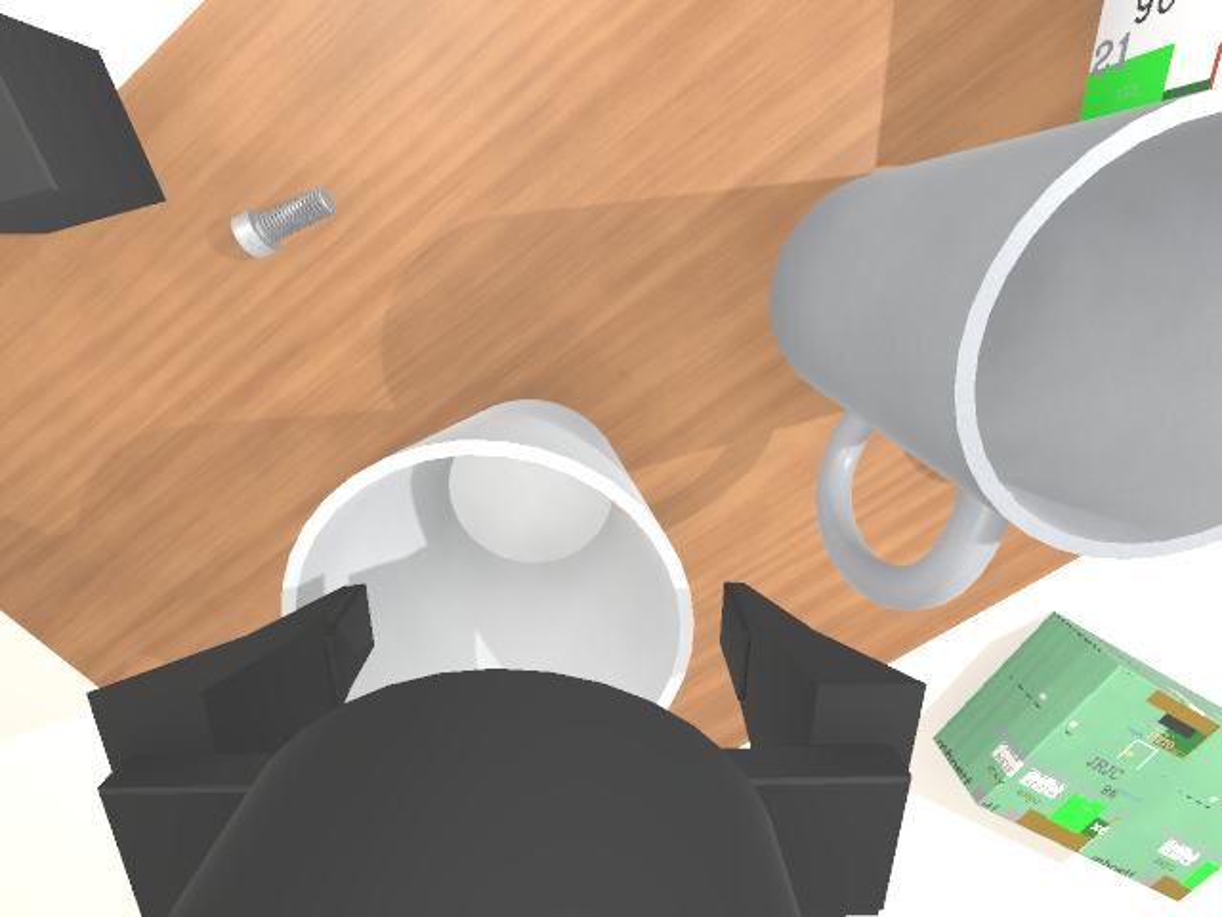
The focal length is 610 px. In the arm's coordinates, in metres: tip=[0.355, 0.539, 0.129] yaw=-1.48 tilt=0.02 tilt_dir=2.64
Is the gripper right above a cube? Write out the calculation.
Cube: pixel (63, 136)
Where the gripper would land: (567, 476)
Offset right in the picture ≈ -0.120 m
Offset up in the picture ≈ 0.099 m
Picture right, in the arm's axes = (cos(yaw), sin(yaw)) = (cos(-1.48), sin(-1.48)) = (0.091, -0.996)
Picture up, in the arm's axes = (-sin(yaw), cos(yaw)) = (0.996, 0.091)
Move = offset right · picture right + offset up · picture up = -0.120 · (0.091, -0.996) + 0.099 · (0.996, 0.091) = (0.088, 0.129) m
Goal = tip + move = (0.355, 0.539) + (0.088, 0.129) = (0.443, 0.668) m
Length of the move = √(0.088² + 0.129²) = 0.156 m
Lined up (within 0.02 m)? 0.156 ≥ 0.02, so no
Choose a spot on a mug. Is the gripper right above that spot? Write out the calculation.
Mug: pixel (1054, 352)
Where the gripper would land: (567, 476)
Offset right in the picture ≈ 0.130 m
Offset up in the picture ≈ 0.049 m
Picture right, in the arm's axes = (cos(yaw), sin(yaw)) = (cos(-1.48), sin(-1.48)) = (0.091, -0.996)
Picture up, in the arm's axes = (-sin(yaw), cos(yaw)) = (0.996, 0.091)
Move = offset right · picture right + offset up · picture up = 0.130 · (0.091, -0.996) + 0.049 · (0.996, 0.091) = (0.061, -0.125) m
Goal = tip + move = (0.355, 0.539) + (0.061, -0.125) = (0.416, 0.414) m
Length of the move = √(0.061² + (-0.125)²) = 0.139 m
Lined up (within 0.02 m)? 0.139 ≥ 0.02, so no
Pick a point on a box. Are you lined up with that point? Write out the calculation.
Box: pixel (1096, 757)
Where the gripper would land: (567, 476)
Offset right in the picture ≈ 0.190 m
Offset up in the picture ≈ -0.097 m
Picture right, in the arm's axes = (cos(yaw), sin(yaw)) = (cos(-1.48), sin(-1.48)) = (0.091, -0.996)
Picture up, in the arm's axes = (-sin(yaw), cos(yaw)) = (0.996, 0.091)
Move = offset right · picture right + offset up · picture up = 0.190 · (0.091, -0.996) + (-0.097) · (0.996, 0.091) = (-0.079, -0.198) m
Goal = tip + move = (0.355, 0.539) + (-0.079, -0.198) = (0.276, 0.341) m
Length of the move = √((-0.079)² + (-0.198)²) = 0.213 m
Lined up (within 0.02 m)? 0.213 ≥ 0.02, so no
